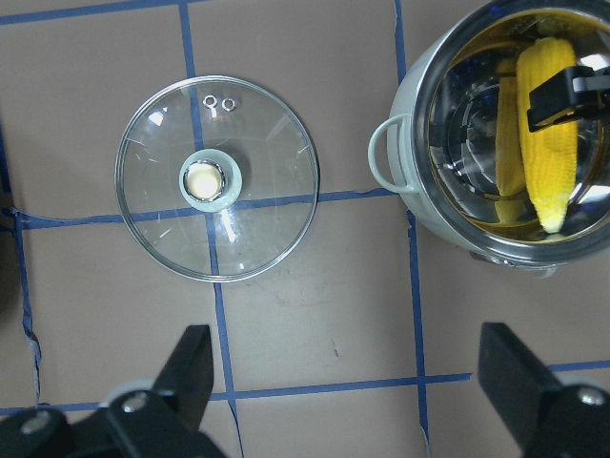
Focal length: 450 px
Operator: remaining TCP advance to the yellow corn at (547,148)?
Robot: About 10.6 in.
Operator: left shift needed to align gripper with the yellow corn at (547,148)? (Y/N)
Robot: N.
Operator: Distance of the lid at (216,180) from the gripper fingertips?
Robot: About 12.9 in.
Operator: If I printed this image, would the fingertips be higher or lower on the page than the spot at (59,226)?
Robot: Lower.
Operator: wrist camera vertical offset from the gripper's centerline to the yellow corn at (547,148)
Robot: Up by 2.3 in.
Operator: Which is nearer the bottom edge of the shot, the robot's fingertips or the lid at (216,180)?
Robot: The robot's fingertips.
